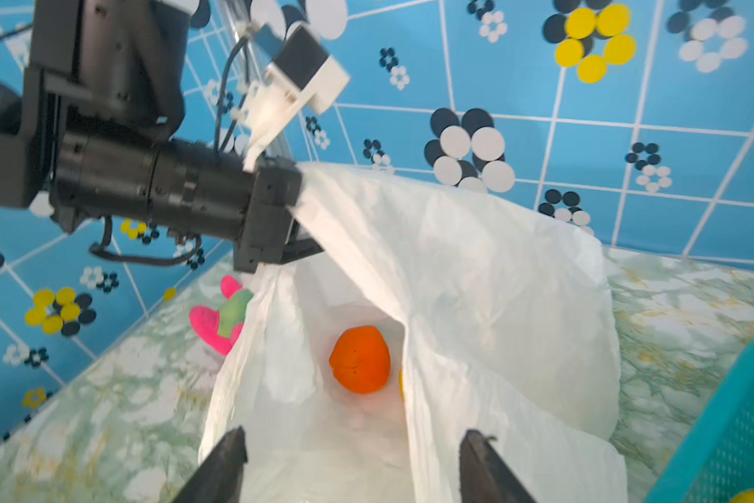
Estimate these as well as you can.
(1) For a two-finger grasp, how wide is the orange-yellow fruit at (359, 359)? Reply in plain English.
Solution: The true width of the orange-yellow fruit at (359, 359) is 7.0 cm.
(2) Where along the depth axis is the pink plush toy, counting from the camera? Reply in plain English.
Solution: The camera is separated from the pink plush toy by 54.1 cm.
(3) I'm wondering how far the pink plush toy at (215, 324) is from the orange-yellow fruit at (359, 359). Reply in plain English.
Solution: The distance from the orange-yellow fruit at (359, 359) to the pink plush toy at (215, 324) is 22.5 cm.
